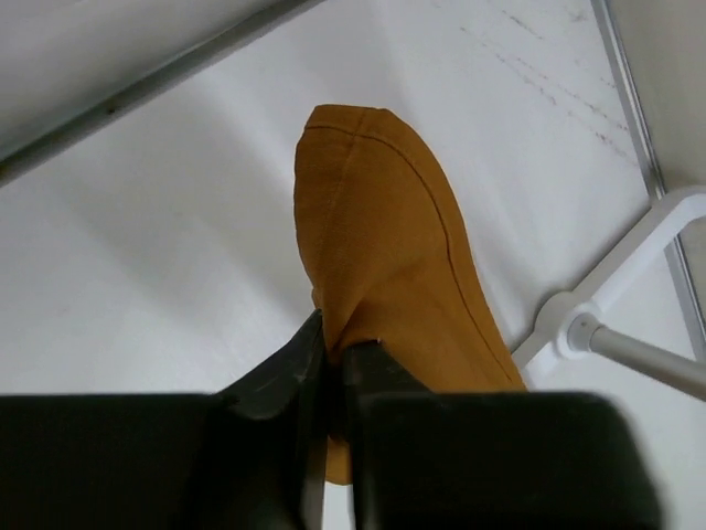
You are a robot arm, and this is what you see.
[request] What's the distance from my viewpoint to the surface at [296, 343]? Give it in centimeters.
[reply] I'd say 10.9 cm.
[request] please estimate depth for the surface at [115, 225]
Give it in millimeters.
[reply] The depth is 263 mm.
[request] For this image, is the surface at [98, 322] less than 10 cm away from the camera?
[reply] Nope
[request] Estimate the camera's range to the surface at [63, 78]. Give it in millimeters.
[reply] Looks like 236 mm.
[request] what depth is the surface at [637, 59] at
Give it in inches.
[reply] Roughly 15.2 in.
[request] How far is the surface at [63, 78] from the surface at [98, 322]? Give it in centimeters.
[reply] Just about 14.3 cm.
